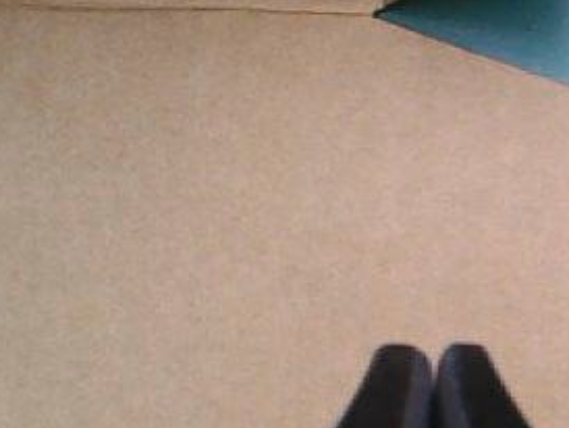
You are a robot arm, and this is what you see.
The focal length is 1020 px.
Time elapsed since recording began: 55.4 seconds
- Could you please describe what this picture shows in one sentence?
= A plain brown, cardboard-like surface fills most of the view, with a teal area in the top right corner and two blurry dark gripper fingers at the bottom edge.
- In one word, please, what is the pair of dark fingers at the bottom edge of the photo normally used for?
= Gripping
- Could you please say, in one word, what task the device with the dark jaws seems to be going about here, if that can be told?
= Unclear
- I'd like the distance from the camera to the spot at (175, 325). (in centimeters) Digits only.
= 29.3
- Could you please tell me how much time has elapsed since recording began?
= 55.4 seconds
